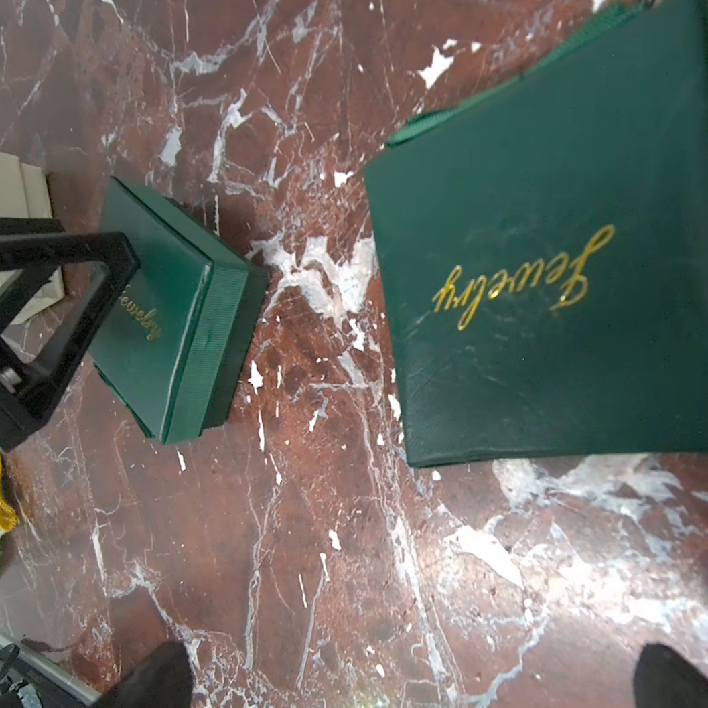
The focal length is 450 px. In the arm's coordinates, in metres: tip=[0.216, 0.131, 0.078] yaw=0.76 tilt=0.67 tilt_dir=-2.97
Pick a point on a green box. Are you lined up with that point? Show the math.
Green box: at (171, 344)
Going straight down, the gripper lands at: (526, 541)
Error right in the picture ≈ -0.147 m
Error up in the picture ≈ 0.061 m
Picture right, in the arm's axes = (cos(yaw), sin(yaw)) = (cos(0.76), sin(0.76)) = (0.725, 0.689)
Picture up, in the arm's axes = (-sin(yaw), cos(yaw)) = (-0.689, 0.725)
Move = error right × picture right + error up × picture up = -0.147 × (0.725, 0.689) + 0.061 × (-0.689, 0.725) = (-0.149, -0.057) m
Goal = tip + move = (0.216, 0.131) + (-0.149, -0.057) = (0.067, 0.074) m
Length of the move = √((-0.149)² + (-0.057)²) = 0.160 m
Lined up (within 0.02 m)? 0.160 ≥ 0.02, so no
